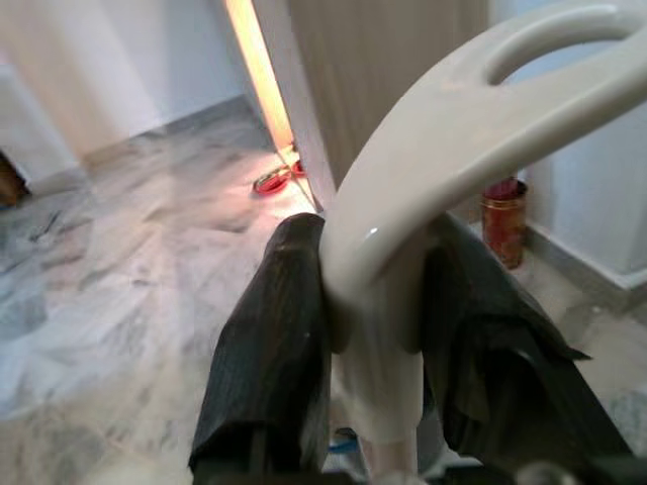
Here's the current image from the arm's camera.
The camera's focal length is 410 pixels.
Tell me how far it is between the spot at 27,451 and the red tin @ 502,217. Give it in inches. Reply in plain English. Write "none" for anything that's not in the picture. Answer: Measured in 3D, the distance from the spot at 27,451 to the red tin @ 502,217 is 52.7 inches.
How far away from the viewer does the spot at 527,186 sit (inches)? Reply in plain English. Answer: The range from the camera to the spot at 527,186 is 38.6 inches.
